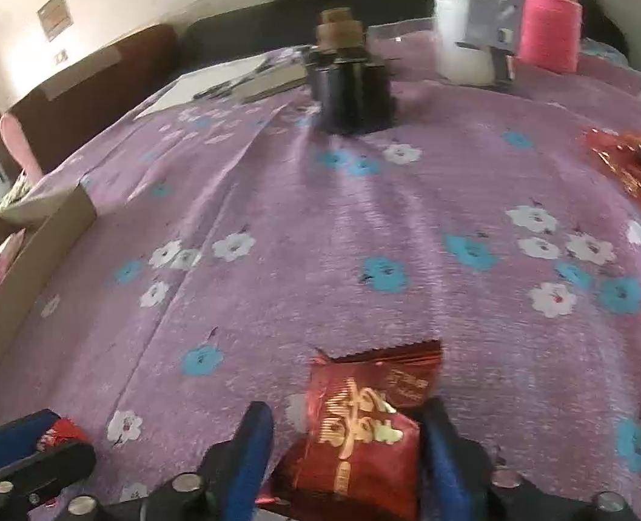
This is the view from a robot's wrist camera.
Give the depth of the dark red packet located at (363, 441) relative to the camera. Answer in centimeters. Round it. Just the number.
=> 10
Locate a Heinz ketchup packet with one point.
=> Heinz ketchup packet not found.
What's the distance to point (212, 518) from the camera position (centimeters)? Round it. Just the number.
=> 6
